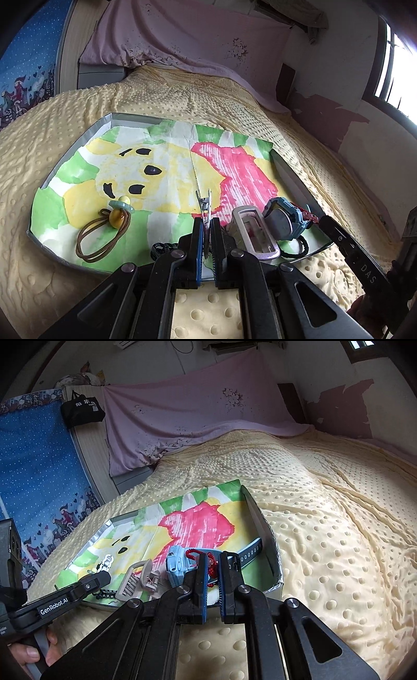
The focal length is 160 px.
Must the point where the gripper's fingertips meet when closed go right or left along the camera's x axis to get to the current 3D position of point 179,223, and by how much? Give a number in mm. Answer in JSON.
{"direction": "left", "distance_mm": 25}

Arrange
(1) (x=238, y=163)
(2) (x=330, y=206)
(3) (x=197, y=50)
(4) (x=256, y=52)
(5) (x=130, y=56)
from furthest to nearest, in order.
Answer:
(4) (x=256, y=52), (3) (x=197, y=50), (5) (x=130, y=56), (2) (x=330, y=206), (1) (x=238, y=163)

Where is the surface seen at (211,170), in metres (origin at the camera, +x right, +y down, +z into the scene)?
(0.009, -0.017, 0.247)

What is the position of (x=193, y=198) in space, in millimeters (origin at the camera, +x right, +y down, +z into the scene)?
(-14, 20, 187)

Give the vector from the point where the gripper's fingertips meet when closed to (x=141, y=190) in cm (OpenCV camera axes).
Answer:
(-7.1, -2.5, 3.8)

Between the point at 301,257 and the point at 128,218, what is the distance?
16.6 centimetres

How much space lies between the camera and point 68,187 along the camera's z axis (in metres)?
0.124

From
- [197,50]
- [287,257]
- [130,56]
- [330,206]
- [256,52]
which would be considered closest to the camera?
[287,257]

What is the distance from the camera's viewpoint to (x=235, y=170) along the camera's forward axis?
0.883 ft

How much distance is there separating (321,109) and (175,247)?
1.438 m

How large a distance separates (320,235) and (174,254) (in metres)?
0.227

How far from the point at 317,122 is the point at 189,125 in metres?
1.259

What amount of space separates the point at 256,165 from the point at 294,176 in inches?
3.11

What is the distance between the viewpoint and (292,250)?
166mm

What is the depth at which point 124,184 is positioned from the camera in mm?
167

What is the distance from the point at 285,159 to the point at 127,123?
38.1 cm

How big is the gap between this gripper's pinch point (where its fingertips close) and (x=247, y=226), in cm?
4.2

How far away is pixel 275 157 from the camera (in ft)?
1.076

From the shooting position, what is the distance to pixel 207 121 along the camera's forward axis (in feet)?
1.331

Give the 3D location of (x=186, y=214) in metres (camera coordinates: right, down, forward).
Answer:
(-0.020, 0.034, 0.164)

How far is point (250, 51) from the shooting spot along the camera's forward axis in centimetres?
106.1

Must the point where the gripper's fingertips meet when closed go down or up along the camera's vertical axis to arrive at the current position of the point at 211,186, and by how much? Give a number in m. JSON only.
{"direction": "up", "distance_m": 0.028}

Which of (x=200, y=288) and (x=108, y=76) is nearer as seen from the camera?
(x=200, y=288)

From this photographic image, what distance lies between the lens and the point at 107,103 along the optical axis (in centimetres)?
30.8

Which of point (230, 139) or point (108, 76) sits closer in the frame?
point (230, 139)

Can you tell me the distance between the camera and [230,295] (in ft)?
0.380

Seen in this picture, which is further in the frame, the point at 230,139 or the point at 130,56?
the point at 130,56
